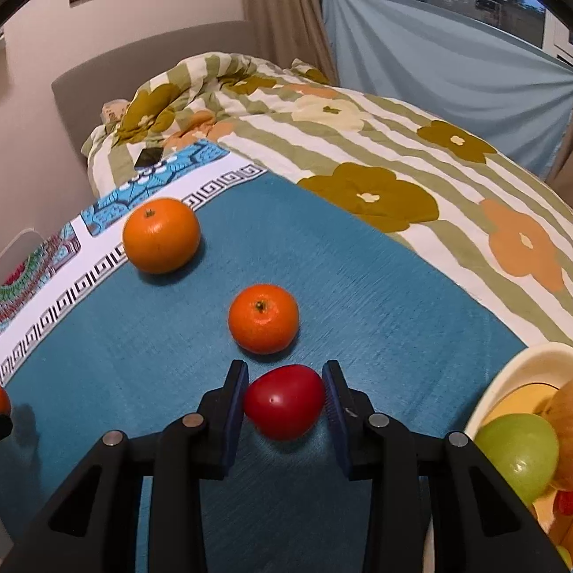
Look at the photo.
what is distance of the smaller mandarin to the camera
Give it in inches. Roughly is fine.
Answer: 5 inches
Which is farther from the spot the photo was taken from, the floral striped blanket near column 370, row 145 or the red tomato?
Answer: the floral striped blanket
